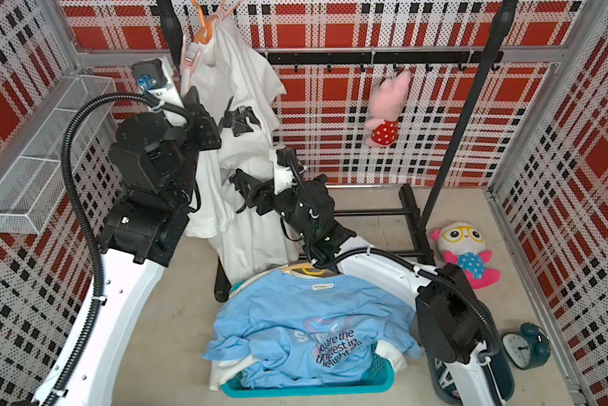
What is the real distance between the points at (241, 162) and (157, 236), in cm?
39.2
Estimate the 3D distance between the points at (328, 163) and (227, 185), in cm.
51.1
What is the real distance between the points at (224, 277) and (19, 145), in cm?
51.4
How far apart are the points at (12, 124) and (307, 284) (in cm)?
69.5
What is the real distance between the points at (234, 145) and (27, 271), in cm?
50.1
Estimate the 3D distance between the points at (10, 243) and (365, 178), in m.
0.973
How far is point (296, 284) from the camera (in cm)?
88.5
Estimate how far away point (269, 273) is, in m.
0.891
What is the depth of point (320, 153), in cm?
120.5
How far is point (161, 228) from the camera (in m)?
0.441
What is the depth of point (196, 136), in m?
0.527
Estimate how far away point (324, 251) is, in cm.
69.0
